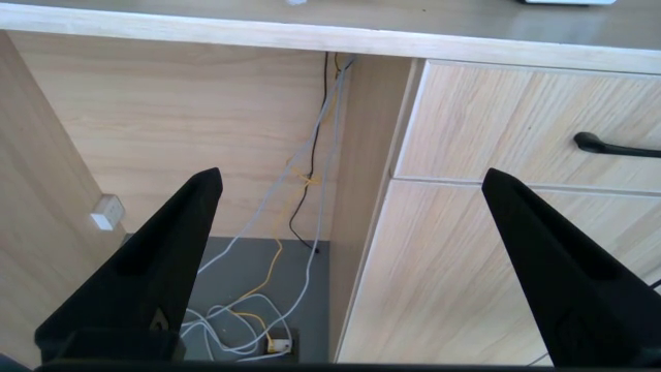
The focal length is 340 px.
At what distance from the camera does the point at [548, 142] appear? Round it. About 34 cm.
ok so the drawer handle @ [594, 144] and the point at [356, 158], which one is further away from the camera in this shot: The point at [356, 158].
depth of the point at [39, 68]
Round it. About 77 cm.
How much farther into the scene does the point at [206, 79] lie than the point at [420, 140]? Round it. About 44 cm.
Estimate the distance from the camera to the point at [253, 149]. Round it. About 92 cm.
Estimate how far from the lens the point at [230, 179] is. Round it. About 101 cm.
